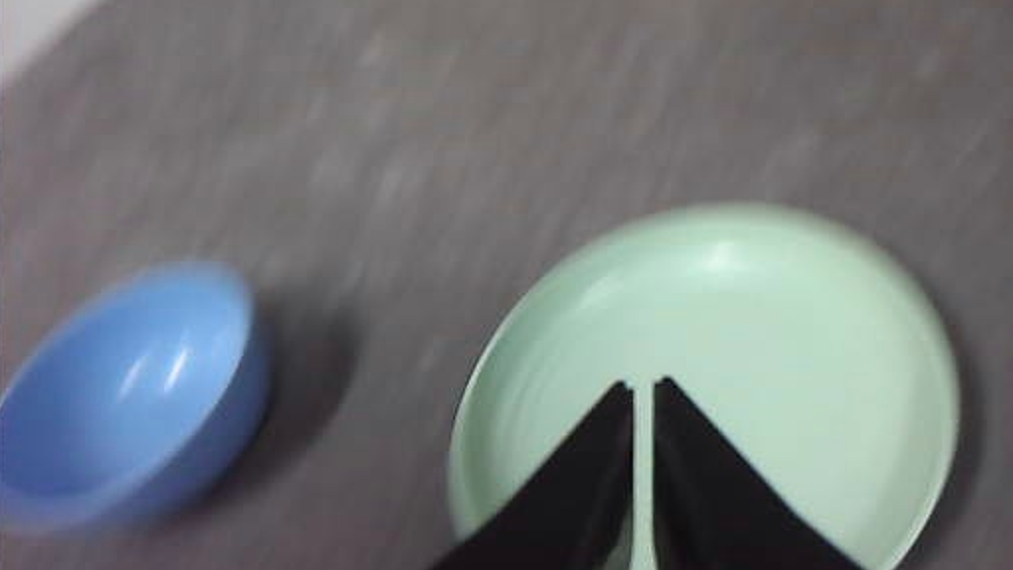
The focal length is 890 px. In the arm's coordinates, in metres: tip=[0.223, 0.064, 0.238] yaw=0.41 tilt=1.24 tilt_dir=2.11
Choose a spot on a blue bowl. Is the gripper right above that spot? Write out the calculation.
Blue bowl: at (125, 392)
Where the gripper would land: below the image
Gap right in the image ≈ -0.346 m
Gap up in the image ≈ 0.205 m
Image right, in the arm's axes = (cos(yaw), sin(yaw)) = (cos(0.41), sin(0.41)) = (0.917, 0.399)
Image up, in the arm's axes = (-sin(yaw), cos(yaw)) = (-0.399, 0.917)
Move = gap right · image right + gap up · image up = -0.346 · (0.917, 0.399) + 0.205 · (-0.399, 0.917) = (-0.399, 0.050) m
Goal = tip + move = (0.223, 0.064) + (-0.399, 0.050) = (-0.176, 0.114) m
Length of the move = √((-0.399)² + 0.050²) = 0.402 m
Lined up (within 0.02 m)? 0.402 ≥ 0.02, so no
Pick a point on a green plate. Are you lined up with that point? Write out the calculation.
Green plate: at (782, 377)
Where the gripper would land: below the image
Gap right in the image ≈ -0.012 m
Gap up in the image ≈ 0.157 m
Image right, in the arm's axes = (cos(yaw), sin(yaw)) = (cos(0.41), sin(0.41)) = (0.917, 0.399)
Image up, in the arm's axes = (-sin(yaw), cos(yaw)) = (-0.399, 0.917)
Move = gap right · image right + gap up · image up = -0.012 · (0.917, 0.399) + 0.157 · (-0.399, 0.917) = (-0.074, 0.139) m
Goal = tip + move = (0.223, 0.064) + (-0.074, 0.139) = (0.149, 0.203) m
Length of the move = √((-0.074)² + 0.139²) = 0.157 m
Lined up (within 0.02 m)? 0.157 ≥ 0.02, so no
